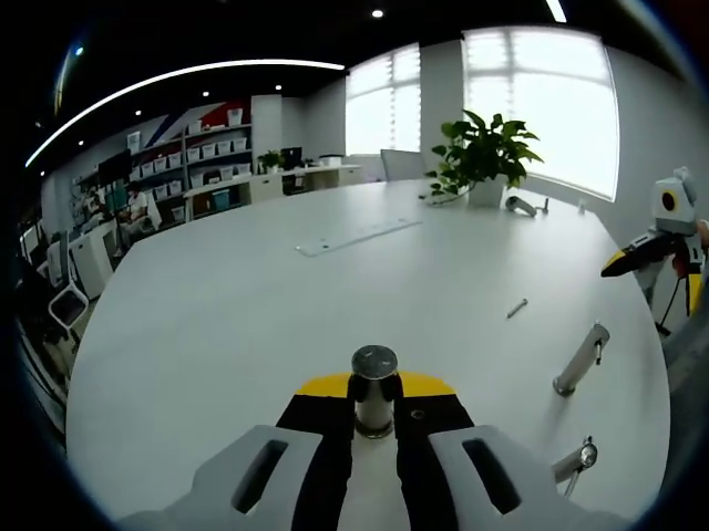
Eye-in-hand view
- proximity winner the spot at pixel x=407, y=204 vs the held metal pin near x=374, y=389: The held metal pin near x=374, y=389
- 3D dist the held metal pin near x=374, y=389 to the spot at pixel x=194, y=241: 57.2 centimeters
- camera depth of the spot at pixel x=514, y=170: 62.5 centimeters
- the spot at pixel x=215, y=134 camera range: 331.7 centimeters
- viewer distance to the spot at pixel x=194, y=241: 45.1 centimeters
